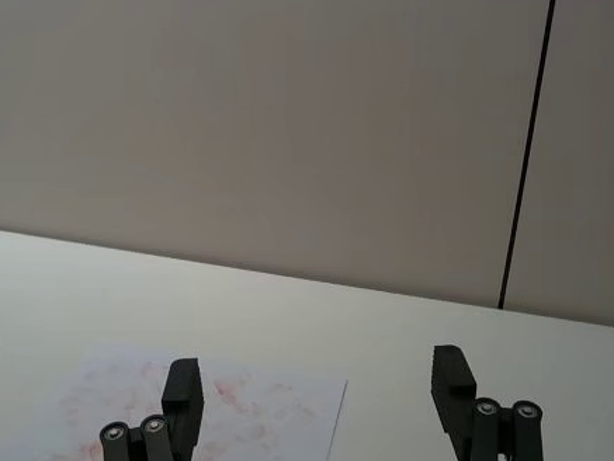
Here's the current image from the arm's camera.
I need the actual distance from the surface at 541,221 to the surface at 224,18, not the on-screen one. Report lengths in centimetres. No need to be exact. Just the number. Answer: 35
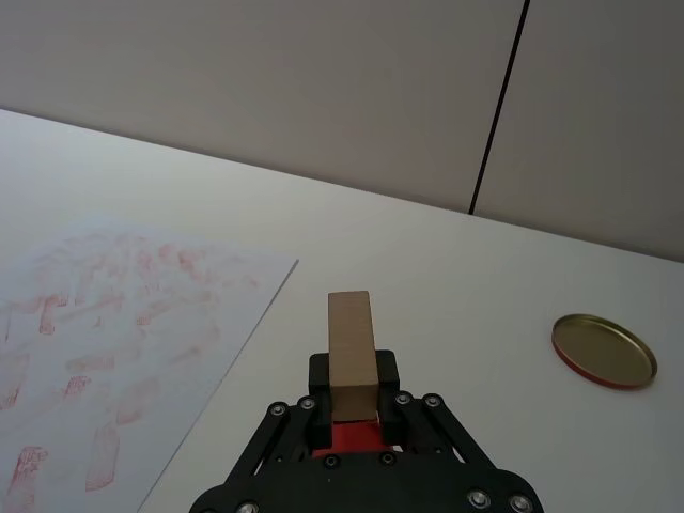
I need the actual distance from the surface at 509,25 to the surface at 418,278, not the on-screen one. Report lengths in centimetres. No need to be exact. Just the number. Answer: 25
